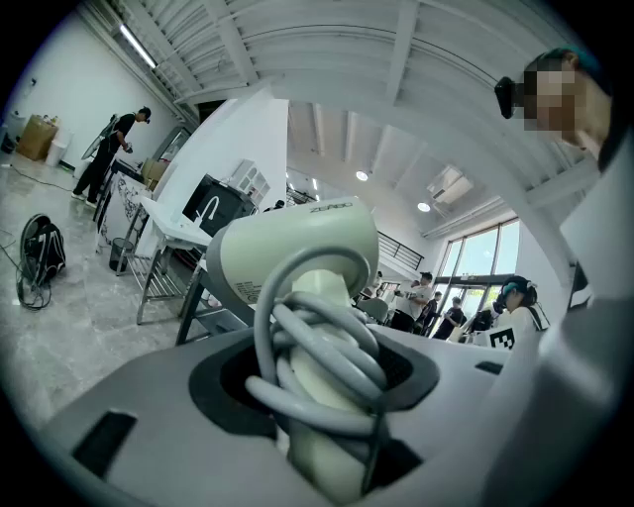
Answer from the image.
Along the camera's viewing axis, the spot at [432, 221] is 20ft out.
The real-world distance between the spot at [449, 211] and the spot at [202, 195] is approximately 24ft.
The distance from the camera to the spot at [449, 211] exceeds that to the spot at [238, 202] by 10ft.
